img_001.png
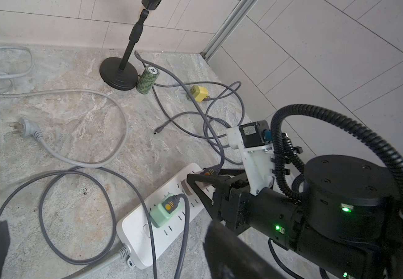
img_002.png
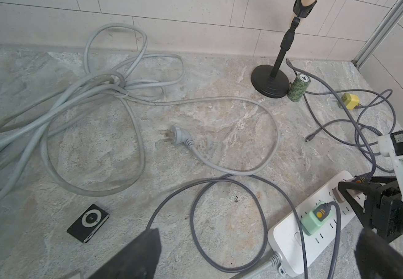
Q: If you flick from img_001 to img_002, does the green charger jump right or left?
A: Right.
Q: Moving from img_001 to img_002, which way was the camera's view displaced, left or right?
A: Left.
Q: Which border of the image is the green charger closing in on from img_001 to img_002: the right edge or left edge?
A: Right edge.
